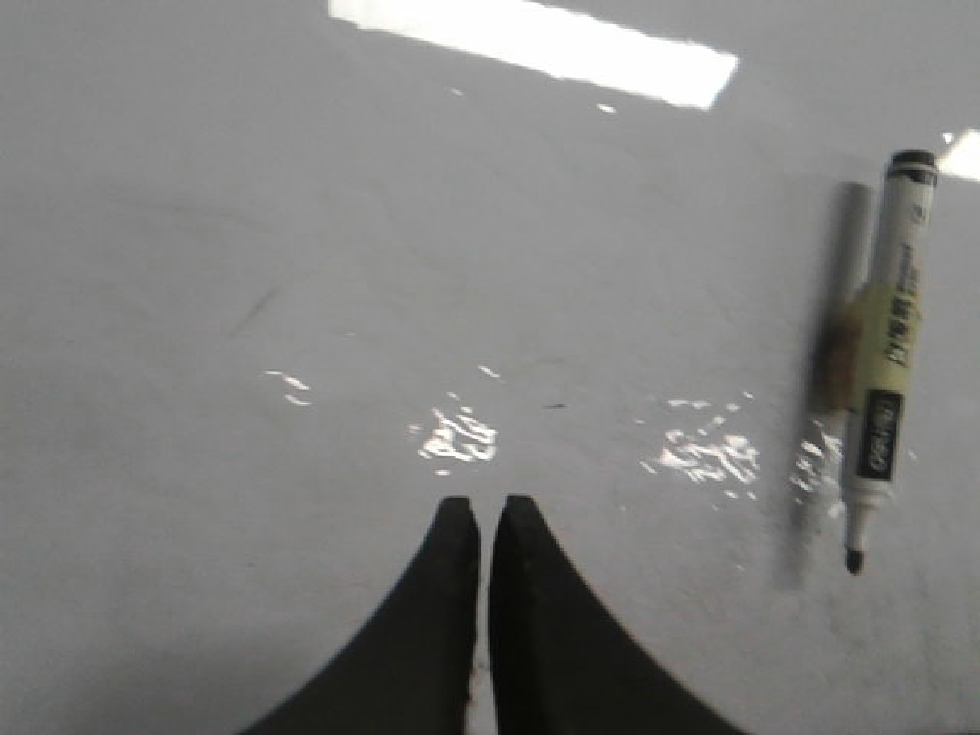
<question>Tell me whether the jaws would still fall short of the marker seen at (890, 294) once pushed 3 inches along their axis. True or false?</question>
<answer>true</answer>
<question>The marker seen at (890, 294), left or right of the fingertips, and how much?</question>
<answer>4.9 inches right</answer>
